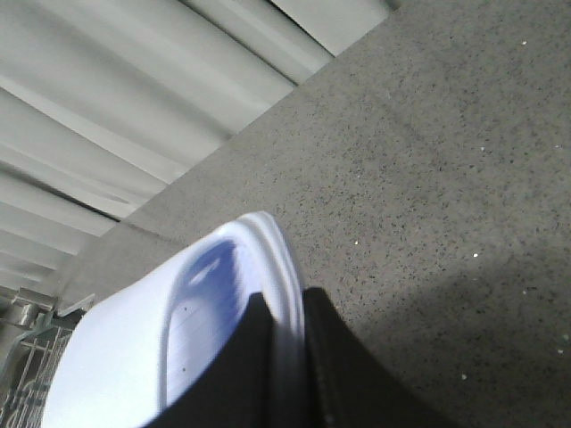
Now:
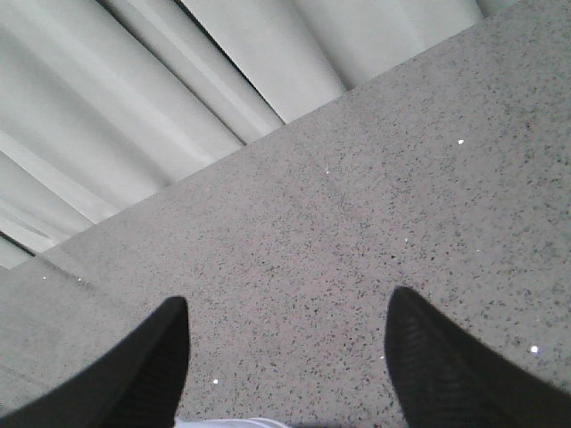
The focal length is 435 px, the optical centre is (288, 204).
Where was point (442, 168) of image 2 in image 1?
[510, 72]
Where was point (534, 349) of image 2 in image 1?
out of view
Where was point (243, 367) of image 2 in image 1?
[344, 283]
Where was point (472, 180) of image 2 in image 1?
[542, 80]
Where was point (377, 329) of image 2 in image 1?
[467, 232]
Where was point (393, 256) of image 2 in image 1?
[471, 166]
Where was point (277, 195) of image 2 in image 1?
[341, 129]
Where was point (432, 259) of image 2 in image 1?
[511, 162]
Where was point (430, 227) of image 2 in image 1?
[505, 133]
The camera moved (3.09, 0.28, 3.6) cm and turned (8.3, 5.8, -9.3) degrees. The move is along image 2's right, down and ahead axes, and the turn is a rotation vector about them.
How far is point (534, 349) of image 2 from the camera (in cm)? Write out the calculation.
In image 1: out of view, so can't triangulate
Depth ~ 22.9 cm
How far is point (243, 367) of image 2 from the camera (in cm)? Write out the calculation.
In image 1: (344, 283)
Lens distortion: small
With the camera's turn undone = (344, 283) rotated by (-8.3, -5.8, 9.3) degrees = (282, 354)
Disparity in x = 282 - 243 = 39 px
Pixels from centre = 282 - 288 = -6 px
Depth = (focal length * move right - pixels from centre * move ahead) / disparity = (435 * 3.09 - (-6) * 3.6) / 39 = (1344.15 - (-21.6)) / 39 = 1365.75 / 39 = 35.0 cm
